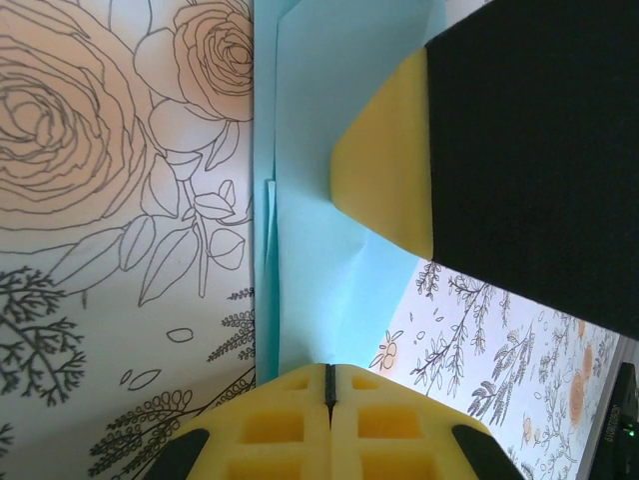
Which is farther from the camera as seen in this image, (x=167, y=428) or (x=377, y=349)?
(x=377, y=349)

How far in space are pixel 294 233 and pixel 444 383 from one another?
98 mm

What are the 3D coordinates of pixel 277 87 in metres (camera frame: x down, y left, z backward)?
(-0.038, 0.011, -0.096)

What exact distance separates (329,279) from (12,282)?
0.068 m

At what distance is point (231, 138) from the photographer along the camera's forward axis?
0.289ft

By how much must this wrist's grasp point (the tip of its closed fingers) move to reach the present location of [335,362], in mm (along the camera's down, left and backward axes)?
(0, -2, -16)

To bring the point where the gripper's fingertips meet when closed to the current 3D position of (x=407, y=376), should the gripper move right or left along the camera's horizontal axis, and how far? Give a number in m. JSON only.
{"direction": "right", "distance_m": 0.028}

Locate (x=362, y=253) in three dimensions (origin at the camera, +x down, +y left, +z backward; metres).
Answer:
(0.004, -0.012, -0.115)

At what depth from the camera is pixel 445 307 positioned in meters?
0.155

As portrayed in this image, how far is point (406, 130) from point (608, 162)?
0.030 m

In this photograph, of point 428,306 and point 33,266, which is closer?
point 33,266

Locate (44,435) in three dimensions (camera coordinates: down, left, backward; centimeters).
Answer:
(3.2, 4.6, -6.3)

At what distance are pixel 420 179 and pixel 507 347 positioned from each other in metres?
0.167

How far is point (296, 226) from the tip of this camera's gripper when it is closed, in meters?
0.039

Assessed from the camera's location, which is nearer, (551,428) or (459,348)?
(459,348)

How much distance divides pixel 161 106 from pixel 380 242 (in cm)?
7.2

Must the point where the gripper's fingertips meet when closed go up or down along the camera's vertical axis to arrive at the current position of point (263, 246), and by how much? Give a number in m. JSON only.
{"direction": "up", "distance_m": 0.033}

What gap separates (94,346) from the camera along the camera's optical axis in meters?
0.068

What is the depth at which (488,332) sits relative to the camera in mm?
183

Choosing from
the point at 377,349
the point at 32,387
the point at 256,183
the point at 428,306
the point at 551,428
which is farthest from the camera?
the point at 551,428

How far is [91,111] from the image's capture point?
68mm

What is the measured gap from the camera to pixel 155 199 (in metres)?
0.076

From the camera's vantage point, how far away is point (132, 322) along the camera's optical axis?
7.3 cm

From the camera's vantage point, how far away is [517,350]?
209mm

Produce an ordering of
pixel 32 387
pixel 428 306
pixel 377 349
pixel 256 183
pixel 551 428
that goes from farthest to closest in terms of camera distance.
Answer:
pixel 551 428, pixel 428 306, pixel 377 349, pixel 256 183, pixel 32 387

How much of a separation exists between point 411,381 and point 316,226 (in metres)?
0.072

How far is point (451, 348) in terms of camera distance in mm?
158
